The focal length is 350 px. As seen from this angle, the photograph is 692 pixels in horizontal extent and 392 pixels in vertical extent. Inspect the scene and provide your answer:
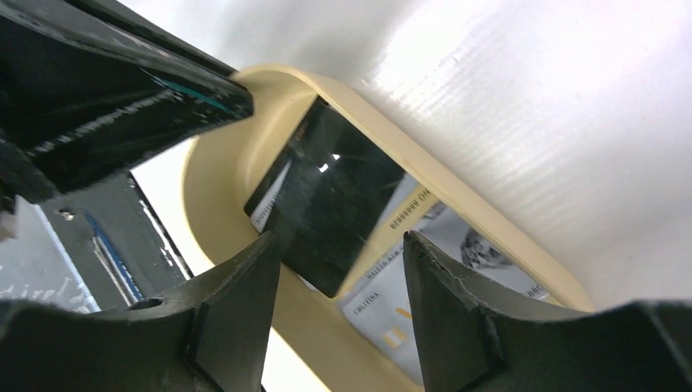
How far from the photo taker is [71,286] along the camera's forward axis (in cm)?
30.9

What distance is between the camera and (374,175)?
159 millimetres

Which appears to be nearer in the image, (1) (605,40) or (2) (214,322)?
(2) (214,322)

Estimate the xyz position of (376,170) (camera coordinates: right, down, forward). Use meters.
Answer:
(0.014, -0.012, 0.158)

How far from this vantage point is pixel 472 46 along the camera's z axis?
140 mm

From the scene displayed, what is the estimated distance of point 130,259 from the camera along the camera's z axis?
0.267 metres

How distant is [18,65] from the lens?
0.099 meters

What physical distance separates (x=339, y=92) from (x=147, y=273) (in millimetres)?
214

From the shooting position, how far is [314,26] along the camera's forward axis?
0.167 meters

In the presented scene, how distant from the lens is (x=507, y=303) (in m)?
0.073

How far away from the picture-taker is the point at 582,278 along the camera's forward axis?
0.140m

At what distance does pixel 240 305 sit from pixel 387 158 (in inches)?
3.57

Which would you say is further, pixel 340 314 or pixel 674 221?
pixel 340 314

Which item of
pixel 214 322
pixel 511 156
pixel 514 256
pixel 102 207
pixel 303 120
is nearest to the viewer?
pixel 214 322

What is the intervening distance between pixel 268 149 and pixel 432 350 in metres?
0.124

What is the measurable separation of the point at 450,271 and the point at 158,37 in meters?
0.124

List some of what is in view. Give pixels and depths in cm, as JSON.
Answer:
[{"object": "tan oval tray", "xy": [441, 192], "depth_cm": 11.9}, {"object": "black card", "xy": [334, 204], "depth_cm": 17.0}, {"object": "pale printed card", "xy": [382, 304], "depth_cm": 16.9}]

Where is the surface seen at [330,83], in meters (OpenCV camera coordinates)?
(-0.005, -0.046, 0.142)
